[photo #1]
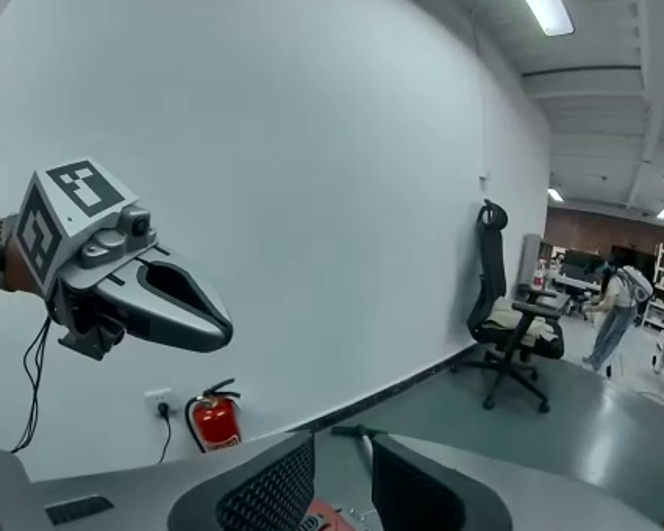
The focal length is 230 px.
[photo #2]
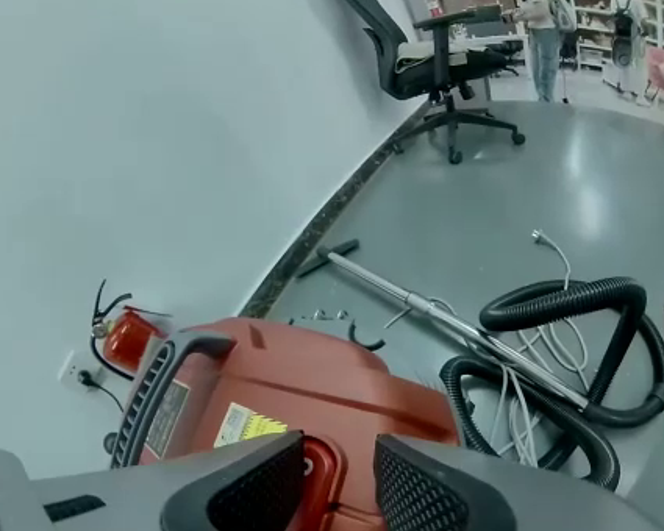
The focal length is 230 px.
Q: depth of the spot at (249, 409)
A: Around 121 millimeters
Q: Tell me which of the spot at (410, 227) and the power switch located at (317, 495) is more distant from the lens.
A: The spot at (410, 227)
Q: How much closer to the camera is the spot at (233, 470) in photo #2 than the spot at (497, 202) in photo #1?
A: 1429 millimeters
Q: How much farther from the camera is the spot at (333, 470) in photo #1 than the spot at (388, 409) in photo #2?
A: 614 millimeters
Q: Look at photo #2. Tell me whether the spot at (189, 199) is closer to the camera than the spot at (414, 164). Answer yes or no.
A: Yes
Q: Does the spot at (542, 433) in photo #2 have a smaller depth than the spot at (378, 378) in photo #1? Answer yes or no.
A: Yes
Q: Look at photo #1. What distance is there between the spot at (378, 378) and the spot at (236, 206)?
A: Around 1010 millimeters
